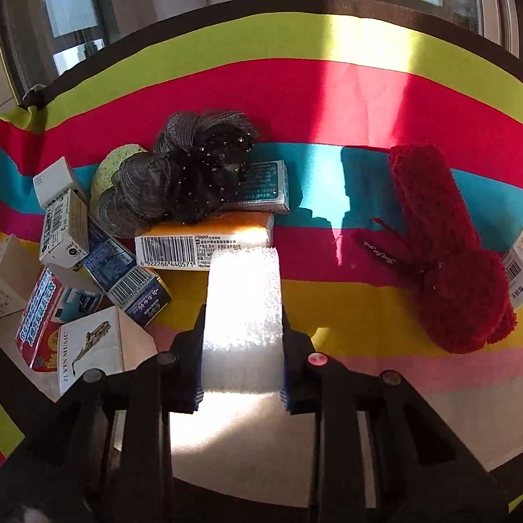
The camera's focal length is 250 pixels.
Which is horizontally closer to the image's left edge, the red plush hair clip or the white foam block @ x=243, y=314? the white foam block
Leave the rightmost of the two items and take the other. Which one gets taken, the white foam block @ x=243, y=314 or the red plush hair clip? the white foam block
